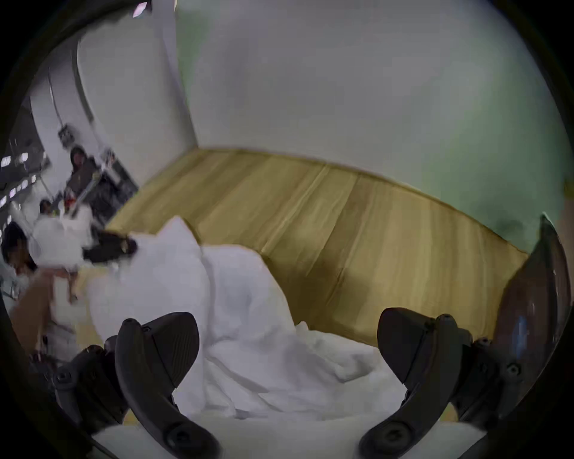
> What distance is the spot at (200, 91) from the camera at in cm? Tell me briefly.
Roughly 34.9 centimeters from the viewpoint.
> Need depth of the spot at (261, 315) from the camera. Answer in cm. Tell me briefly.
The spot at (261, 315) sits about 16.7 centimeters away.
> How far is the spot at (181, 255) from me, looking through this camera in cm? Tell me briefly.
Maybe 22.3 centimeters.
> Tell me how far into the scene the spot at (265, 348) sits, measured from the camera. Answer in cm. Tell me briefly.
It's about 14.8 centimeters away.
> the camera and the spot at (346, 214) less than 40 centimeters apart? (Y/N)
Y
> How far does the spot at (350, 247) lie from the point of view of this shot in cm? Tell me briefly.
About 21.3 centimeters.
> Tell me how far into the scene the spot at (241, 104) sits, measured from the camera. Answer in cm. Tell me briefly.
Close to 33.8 centimeters.
